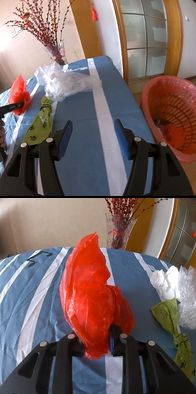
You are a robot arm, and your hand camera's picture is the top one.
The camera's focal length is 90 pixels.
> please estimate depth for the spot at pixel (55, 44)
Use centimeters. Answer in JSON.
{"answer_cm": 42.7}
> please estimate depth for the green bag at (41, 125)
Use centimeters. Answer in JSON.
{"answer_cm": 18.3}
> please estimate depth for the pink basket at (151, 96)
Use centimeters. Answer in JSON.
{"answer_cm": 24.9}
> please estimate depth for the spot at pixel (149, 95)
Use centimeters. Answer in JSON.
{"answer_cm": 22.8}
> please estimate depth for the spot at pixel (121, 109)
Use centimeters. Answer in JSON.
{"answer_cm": 19.1}
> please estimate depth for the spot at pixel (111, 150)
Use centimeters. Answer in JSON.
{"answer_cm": 13.2}
